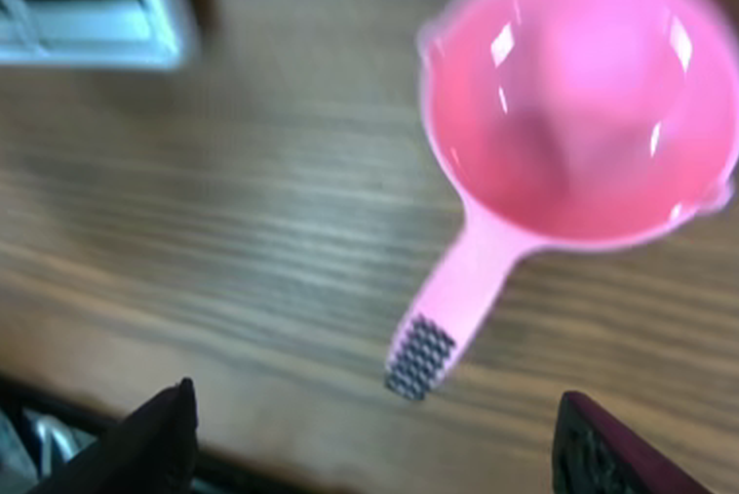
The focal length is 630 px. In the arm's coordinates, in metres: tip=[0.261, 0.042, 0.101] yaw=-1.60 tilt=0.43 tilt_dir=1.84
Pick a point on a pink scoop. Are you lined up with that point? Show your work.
Pink scoop: at (587, 88)
Going straight down, the gripper lands at: (526, 140)
Gap right in the image ≈ 0.013 m
Gap up in the image ≈ 0.017 m
Image right, in the arm's axes = (cos(yaw), sin(yaw)) = (cos(-1.60), sin(-1.60)) = (-0.029, -1.000)
Image up, in the arm's axes = (-sin(yaw), cos(yaw)) = (1.000, -0.029)
Move = gap right × image right + gap up × image up = 0.013 × (-0.029, -1.000) + 0.017 × (1.000, -0.029) = (0.017, -0.013) m
Goal = tip + move = (0.261, 0.042) + (0.017, -0.013) = (0.278, 0.029) m
Distance to move = √(0.017² + (-0.013)²) = 0.021 m
Lined up (within 0.02 m)? 0.021 ≥ 0.02, so no
